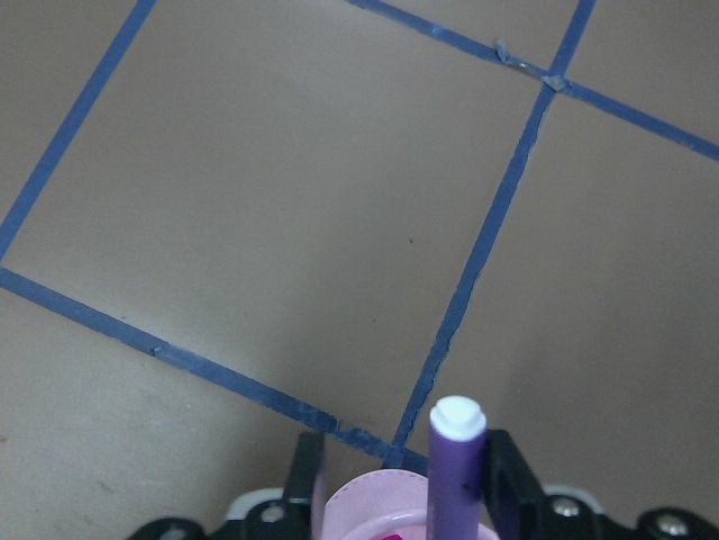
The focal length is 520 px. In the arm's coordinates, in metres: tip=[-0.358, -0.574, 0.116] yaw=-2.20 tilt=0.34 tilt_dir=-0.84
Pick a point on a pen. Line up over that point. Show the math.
Pen: pixel (457, 422)
Going straight down, the gripper lands at: (372, 430)
Gap right in the picture ≈ 0.015 m
Gap up in the picture ≈ 0.011 m
Picture right, in the arm's axes = (cos(yaw), sin(yaw)) = (cos(-2.20), sin(-2.20)) = (-0.589, -0.808)
Picture up, in the arm's axes = (-sin(yaw), cos(yaw)) = (0.808, -0.589)
Move = gap right × picture right + gap up × picture up = 0.015 × (-0.589, -0.808) + 0.011 × (0.808, -0.589) = (0.000, -0.019) m
Target = tip + move = (-0.358, -0.574) + (0.000, -0.019) = (-0.358, -0.593) m
Distance to move = √(0.000² + (-0.019)²) = 0.019 m
Lined up already (within 0.02 m)? 0.019 < 0.02, so yes
